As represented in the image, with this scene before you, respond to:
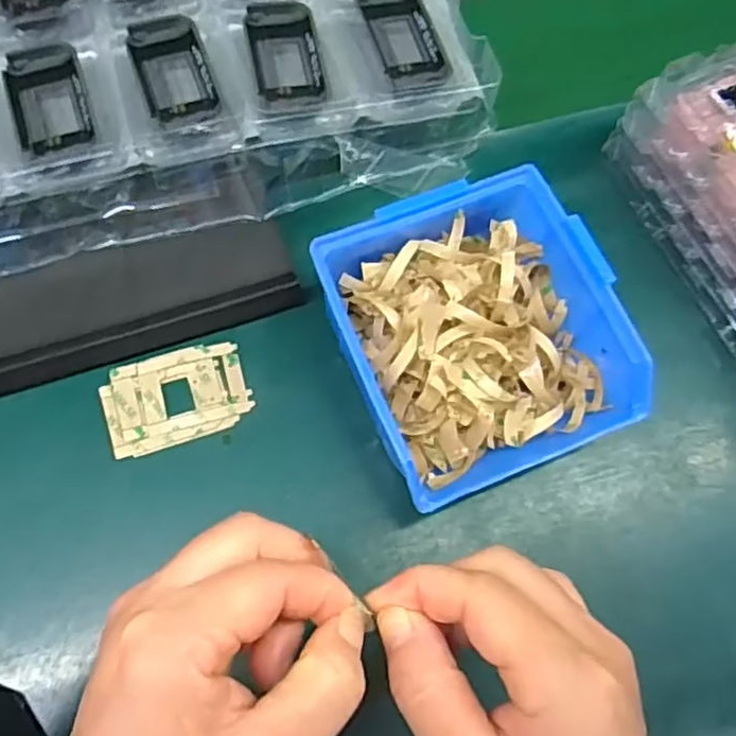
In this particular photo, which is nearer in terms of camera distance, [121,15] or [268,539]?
[268,539]

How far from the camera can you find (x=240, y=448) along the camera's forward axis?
0.352m

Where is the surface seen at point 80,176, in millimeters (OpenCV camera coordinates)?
(-142, -94, 340)

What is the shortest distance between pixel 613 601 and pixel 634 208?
0.736 feet

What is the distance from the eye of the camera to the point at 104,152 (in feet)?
1.113

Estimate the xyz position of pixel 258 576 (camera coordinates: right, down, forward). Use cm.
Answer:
(-3.2, 6.1, 20.5)

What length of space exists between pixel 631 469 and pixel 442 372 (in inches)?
4.77

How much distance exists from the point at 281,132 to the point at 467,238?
0.111 m

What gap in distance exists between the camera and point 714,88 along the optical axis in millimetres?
372

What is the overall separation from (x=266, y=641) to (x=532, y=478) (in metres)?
0.181

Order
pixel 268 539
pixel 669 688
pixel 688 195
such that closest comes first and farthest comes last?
pixel 268 539
pixel 669 688
pixel 688 195

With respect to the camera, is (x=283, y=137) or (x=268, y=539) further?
(x=283, y=137)

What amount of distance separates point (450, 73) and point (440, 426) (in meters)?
0.192

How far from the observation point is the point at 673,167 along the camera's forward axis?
1.209ft

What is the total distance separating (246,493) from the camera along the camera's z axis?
0.347 m

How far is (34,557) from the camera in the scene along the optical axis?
0.328m

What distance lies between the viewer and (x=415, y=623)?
218mm

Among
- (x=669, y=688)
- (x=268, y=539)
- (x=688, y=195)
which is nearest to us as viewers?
(x=268, y=539)

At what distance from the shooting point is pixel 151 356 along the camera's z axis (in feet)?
1.193

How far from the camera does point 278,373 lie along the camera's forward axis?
36.3 cm

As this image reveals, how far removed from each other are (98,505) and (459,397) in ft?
0.600

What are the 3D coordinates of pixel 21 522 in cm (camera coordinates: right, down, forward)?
(-16.7, 7.4, 33.5)
